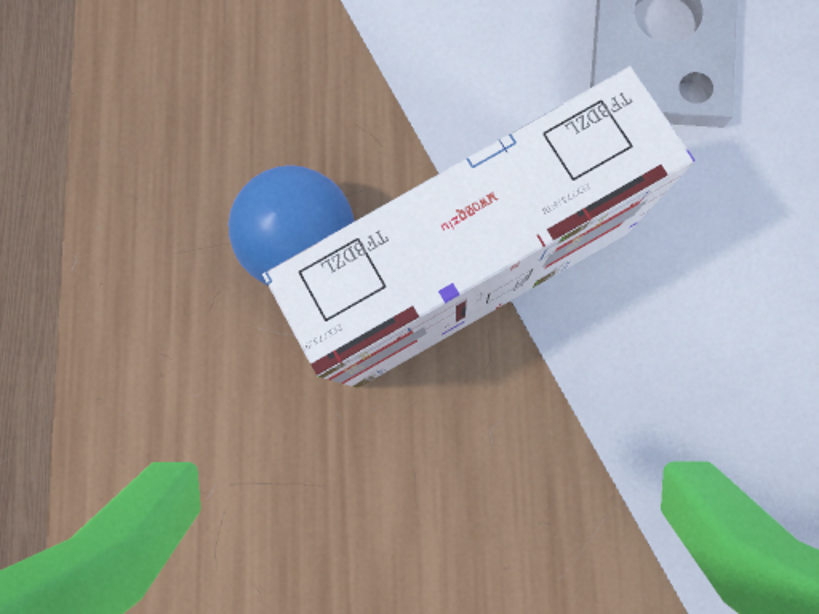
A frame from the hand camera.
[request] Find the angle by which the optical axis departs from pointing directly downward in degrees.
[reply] 10
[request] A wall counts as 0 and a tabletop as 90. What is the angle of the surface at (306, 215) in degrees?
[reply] 65
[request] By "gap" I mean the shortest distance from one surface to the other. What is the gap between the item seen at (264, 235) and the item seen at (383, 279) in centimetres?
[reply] 0.7
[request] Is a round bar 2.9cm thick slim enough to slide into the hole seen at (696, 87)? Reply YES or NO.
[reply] NO
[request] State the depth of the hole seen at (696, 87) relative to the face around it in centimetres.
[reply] 1.0
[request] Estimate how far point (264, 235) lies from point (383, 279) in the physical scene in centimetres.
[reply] 7.7
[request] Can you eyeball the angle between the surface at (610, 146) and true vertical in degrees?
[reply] 90
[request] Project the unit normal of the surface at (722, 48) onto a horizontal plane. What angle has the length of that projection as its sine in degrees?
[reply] 0
